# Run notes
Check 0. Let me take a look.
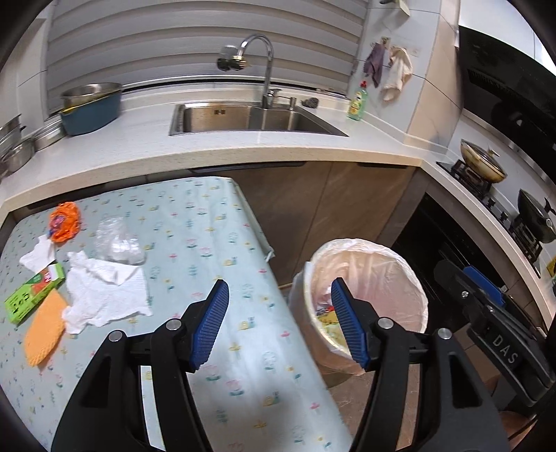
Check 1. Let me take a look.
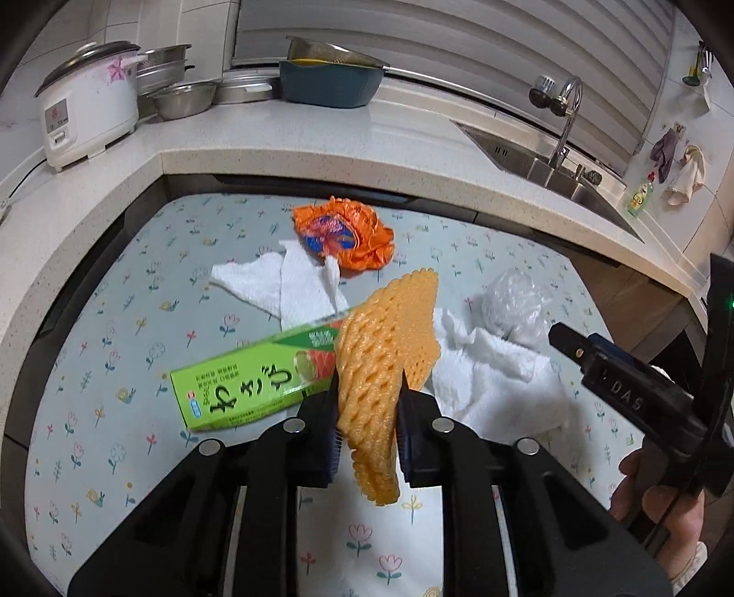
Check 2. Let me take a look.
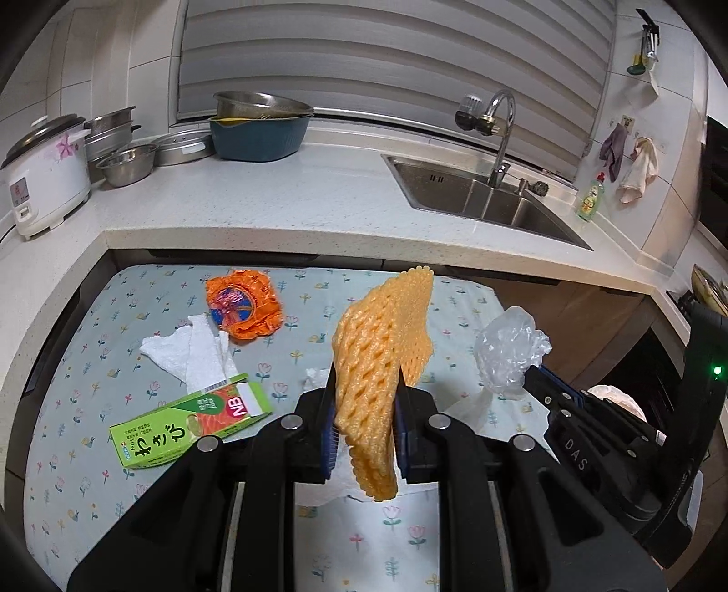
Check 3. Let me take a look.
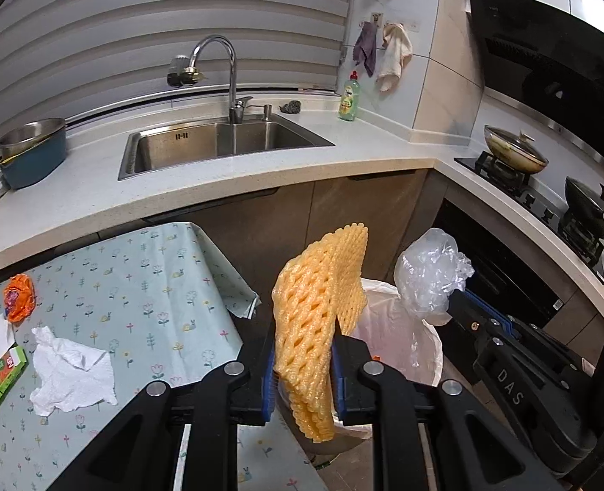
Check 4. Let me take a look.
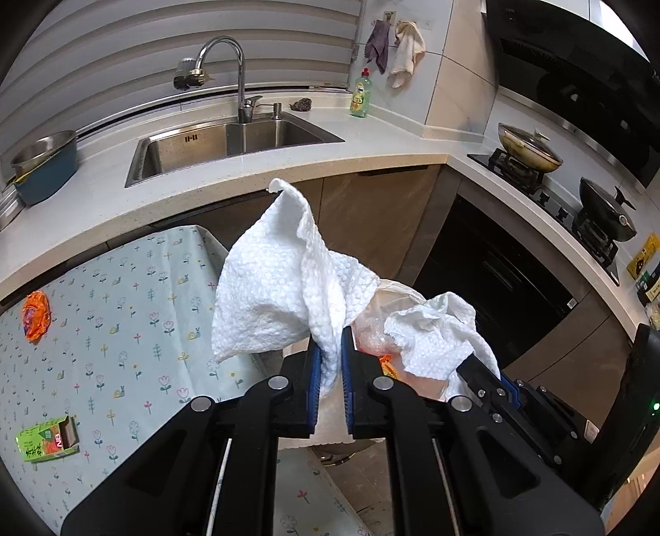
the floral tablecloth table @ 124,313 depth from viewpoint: 0.274 m
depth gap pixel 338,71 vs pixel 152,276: 0.608 m
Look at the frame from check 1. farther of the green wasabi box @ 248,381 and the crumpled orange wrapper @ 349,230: The crumpled orange wrapper
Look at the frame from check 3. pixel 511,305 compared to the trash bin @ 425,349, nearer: The trash bin @ 425,349
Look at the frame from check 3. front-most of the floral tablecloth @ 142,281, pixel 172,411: Pixel 172,411
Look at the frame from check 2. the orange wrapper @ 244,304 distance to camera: 0.330 m
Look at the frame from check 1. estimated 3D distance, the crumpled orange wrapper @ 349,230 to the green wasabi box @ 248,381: 0.199 m
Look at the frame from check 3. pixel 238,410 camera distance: 0.062 m
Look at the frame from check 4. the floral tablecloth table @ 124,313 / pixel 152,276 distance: 0.079 m
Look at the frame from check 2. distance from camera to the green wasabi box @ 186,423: 0.194 m
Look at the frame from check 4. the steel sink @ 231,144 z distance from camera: 0.798 m
